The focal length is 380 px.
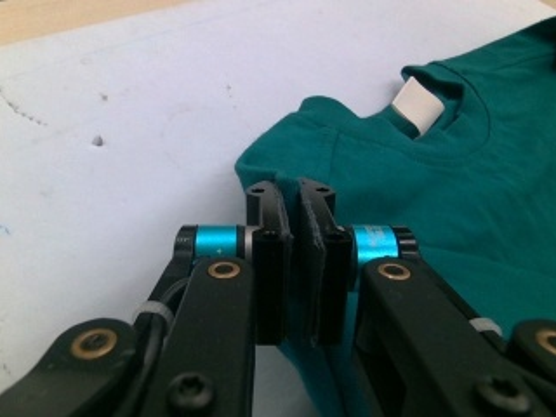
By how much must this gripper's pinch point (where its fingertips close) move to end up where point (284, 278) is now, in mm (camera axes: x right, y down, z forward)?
(-1, 9, -27)

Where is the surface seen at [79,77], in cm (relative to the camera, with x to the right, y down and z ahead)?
(-11.0, -7.2, 20.0)

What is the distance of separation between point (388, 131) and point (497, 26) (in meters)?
0.262

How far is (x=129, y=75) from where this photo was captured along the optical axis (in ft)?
0.693

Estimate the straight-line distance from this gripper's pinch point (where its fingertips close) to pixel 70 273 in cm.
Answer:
8.6

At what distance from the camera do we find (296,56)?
10.38 inches

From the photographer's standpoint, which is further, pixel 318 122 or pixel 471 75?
pixel 471 75

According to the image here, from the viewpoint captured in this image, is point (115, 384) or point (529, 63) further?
point (529, 63)

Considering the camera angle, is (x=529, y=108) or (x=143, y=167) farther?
(x=529, y=108)

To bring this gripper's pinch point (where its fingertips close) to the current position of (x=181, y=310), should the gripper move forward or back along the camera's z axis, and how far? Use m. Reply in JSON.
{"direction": "back", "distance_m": 0.052}

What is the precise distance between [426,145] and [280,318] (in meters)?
0.168

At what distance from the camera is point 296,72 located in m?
0.252

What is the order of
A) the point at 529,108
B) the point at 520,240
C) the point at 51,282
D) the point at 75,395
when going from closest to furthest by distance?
the point at 75,395
the point at 51,282
the point at 520,240
the point at 529,108

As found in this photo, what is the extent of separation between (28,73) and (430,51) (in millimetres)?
291

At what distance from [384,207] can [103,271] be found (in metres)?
0.129

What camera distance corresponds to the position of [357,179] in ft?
0.609

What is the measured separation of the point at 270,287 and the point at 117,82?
0.172 m

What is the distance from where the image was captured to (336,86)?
25.3 centimetres

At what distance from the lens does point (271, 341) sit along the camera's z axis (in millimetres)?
91

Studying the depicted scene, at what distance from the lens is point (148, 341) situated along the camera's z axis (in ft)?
0.202

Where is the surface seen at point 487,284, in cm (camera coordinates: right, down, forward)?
(9.3, 3.4, 17.4)

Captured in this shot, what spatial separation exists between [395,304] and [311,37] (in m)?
0.264

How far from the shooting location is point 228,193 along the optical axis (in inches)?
7.03

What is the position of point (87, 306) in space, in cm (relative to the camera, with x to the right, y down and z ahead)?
(-6.9, 3.6, 13.2)

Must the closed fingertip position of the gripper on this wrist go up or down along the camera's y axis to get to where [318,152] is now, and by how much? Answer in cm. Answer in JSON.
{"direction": "up", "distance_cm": 3.5}

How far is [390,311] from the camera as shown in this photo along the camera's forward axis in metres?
0.064

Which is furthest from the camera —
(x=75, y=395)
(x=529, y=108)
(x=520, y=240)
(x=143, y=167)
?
(x=529, y=108)
